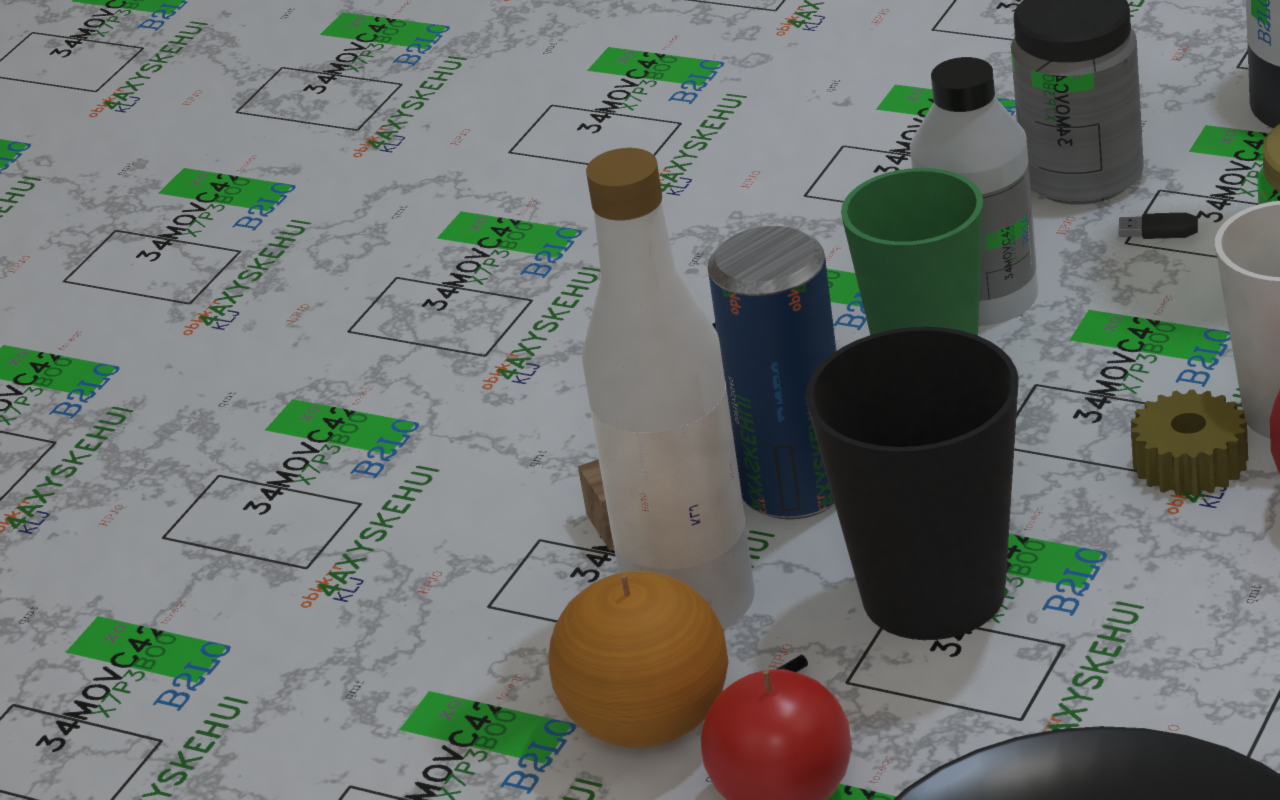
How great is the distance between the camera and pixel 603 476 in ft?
5.016

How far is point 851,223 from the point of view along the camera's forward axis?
5.426 feet

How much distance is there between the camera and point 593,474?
1.618m

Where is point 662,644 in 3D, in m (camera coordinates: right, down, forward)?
(0.009, 0.103, 1.457)

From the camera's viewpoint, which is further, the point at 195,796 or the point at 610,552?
the point at 610,552

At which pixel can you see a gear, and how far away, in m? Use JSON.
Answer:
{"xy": [1189, 442], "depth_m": 1.589}

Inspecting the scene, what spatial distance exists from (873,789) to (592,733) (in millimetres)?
122

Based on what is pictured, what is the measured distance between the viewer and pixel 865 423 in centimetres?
154.2

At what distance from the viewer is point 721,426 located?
4.947 ft

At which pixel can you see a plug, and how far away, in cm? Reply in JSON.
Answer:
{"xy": [1159, 225], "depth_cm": 176.3}

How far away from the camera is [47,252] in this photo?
190.0 cm

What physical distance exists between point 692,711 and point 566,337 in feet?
1.127

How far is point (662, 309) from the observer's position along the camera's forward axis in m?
1.469

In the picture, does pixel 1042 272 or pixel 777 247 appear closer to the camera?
pixel 777 247

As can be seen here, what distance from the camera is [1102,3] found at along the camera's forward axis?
1.767m

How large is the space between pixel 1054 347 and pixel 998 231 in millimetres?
64

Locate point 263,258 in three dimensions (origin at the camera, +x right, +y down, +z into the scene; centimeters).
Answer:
(-20.2, -7.6, 186.5)

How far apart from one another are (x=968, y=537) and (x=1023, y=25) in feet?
1.201
